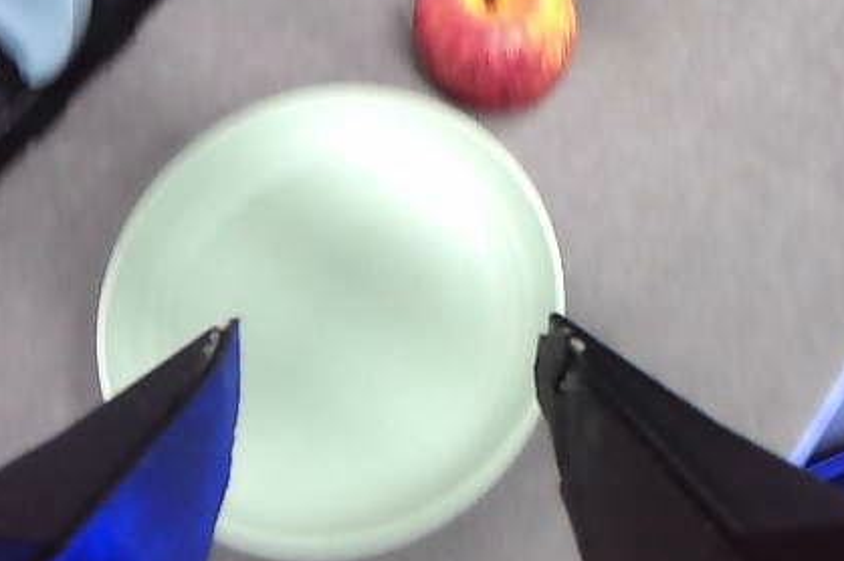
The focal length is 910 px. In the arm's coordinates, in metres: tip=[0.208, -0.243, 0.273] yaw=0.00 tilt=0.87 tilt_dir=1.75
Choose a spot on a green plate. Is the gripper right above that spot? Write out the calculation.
Green plate: at (374, 241)
Spot straight below the gripper: (543, 559)
Error right in the picture ≈ -0.064 m
Error up in the picture ≈ 0.132 m
Picture right, in the arm's axes = (cos(yaw), sin(yaw)) = (cos(0.00), sin(0.00)) = (1.000, 0.000)
Picture up, in the arm's axes = (-sin(yaw), cos(yaw)) = (0.000, 1.000)
Move = error right * picture right + error up * picture up = -0.064 * (1.000, 0.000) + 0.132 * (0.000, 1.000) = (-0.064, 0.132) m
New position = tip + move = (0.208, -0.243) + (-0.064, 0.132) = (0.144, -0.111) m
Length of the move = sqrt((-0.064)^2 + 0.132^2) = 0.147 m
Lined up (within 0.02 m)? 0.147 >= 0.02, so no
